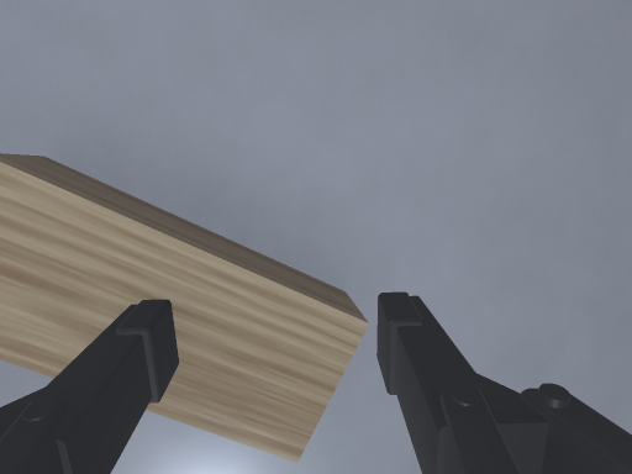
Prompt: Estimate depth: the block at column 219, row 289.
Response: ~12.3 cm

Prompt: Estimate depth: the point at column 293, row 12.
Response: ~14.6 cm

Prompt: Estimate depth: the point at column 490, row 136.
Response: ~16.4 cm

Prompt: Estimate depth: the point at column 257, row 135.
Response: ~15.1 cm

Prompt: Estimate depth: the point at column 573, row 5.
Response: ~16.0 cm

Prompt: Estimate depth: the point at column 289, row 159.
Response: ~15.4 cm

